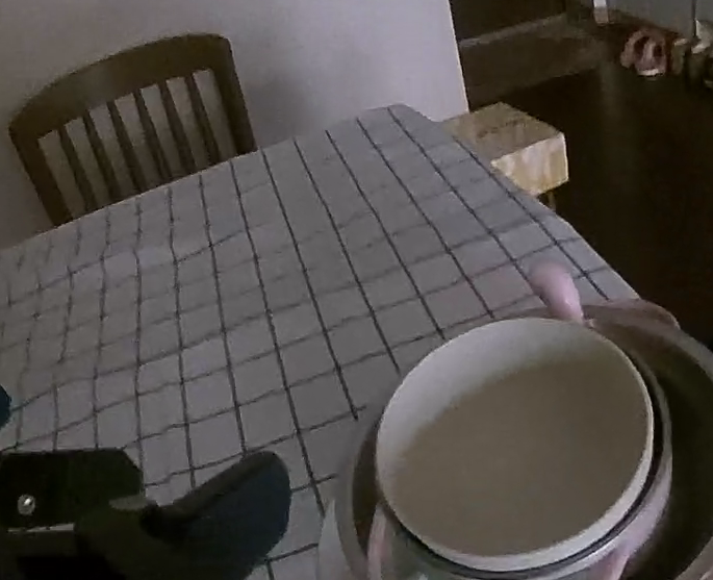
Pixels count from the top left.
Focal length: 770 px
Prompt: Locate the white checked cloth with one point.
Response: column 207, row 281

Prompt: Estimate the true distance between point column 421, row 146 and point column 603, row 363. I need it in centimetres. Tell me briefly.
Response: ~54.2 centimeters

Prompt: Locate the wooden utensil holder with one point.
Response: I don't see a wooden utensil holder.

